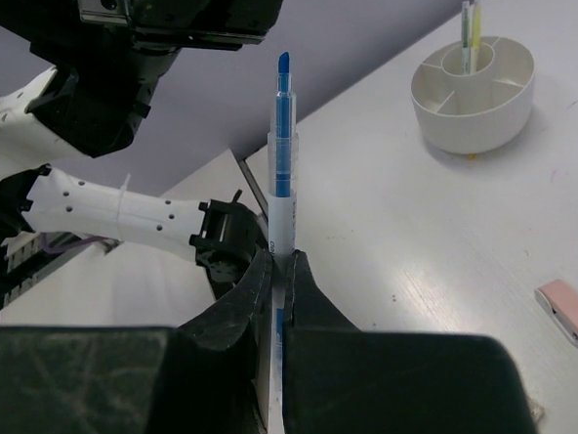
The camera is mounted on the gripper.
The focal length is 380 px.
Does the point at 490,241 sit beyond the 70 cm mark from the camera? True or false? false
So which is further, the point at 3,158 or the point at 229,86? the point at 229,86
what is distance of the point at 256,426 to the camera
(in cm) ~7.6 cm
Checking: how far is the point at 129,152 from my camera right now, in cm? ~68.9 cm
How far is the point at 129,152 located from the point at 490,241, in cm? ~59.6 cm
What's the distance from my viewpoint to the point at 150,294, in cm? ~65.1 cm
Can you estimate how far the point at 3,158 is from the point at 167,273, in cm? ~35.9 cm
